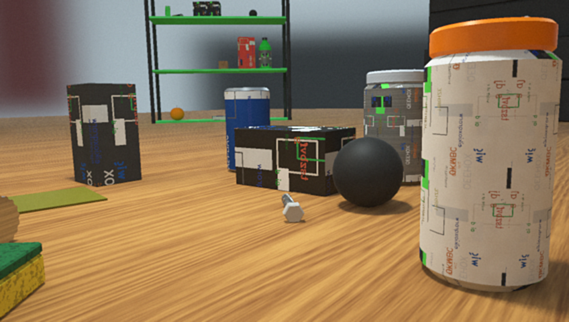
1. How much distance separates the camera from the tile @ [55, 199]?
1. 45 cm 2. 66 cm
1.
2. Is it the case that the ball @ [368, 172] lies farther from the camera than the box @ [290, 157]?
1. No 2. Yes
1.
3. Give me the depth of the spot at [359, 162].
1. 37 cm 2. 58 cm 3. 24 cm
1.
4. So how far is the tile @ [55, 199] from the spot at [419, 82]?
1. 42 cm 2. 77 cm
1.
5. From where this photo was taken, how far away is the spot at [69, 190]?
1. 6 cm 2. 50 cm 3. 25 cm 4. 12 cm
2.
